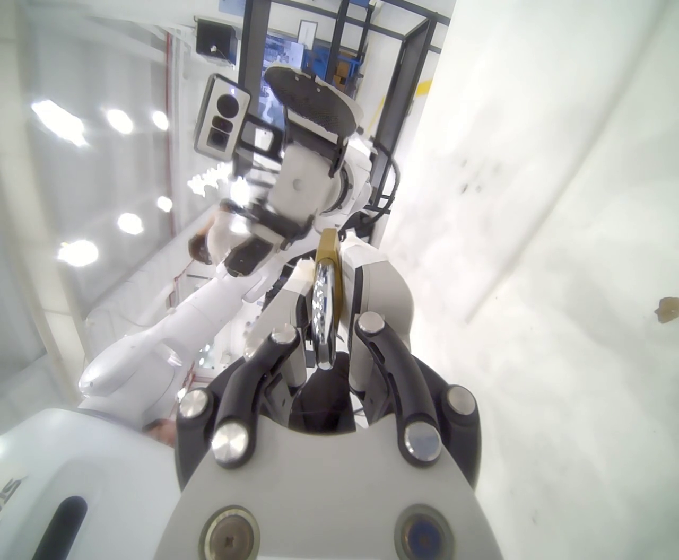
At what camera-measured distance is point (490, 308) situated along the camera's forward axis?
9.15 inches

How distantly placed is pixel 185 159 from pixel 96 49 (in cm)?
201.0

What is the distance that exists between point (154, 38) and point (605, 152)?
587.6 cm

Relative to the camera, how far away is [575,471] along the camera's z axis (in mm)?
140

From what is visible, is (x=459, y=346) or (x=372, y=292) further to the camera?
(x=459, y=346)

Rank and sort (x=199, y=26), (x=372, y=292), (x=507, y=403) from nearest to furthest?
(x=372, y=292), (x=507, y=403), (x=199, y=26)

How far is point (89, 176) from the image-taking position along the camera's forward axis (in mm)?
3373

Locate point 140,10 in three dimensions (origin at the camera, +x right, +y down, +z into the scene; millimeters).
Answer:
(-2520, -3361, 2903)

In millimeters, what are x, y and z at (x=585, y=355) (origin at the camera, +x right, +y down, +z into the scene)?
(158, 54, 150)

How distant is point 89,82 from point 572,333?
5.109 m

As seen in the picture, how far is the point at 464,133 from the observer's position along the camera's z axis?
30.4 cm

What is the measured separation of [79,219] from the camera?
133.04 inches

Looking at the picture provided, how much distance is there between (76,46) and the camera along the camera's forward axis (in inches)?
106.92

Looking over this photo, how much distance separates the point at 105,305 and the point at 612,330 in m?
5.473

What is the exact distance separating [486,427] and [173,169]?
19.385ft

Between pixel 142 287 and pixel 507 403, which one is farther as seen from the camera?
pixel 142 287

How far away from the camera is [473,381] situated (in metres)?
0.239

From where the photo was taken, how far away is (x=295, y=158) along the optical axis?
0.655ft

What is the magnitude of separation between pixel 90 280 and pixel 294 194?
16.926 feet

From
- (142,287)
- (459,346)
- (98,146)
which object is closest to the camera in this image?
(459,346)

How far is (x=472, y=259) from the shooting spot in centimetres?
26.4

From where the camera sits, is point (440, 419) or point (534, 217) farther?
point (534, 217)

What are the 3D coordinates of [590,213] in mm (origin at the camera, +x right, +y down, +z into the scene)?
(170, -38, 159)
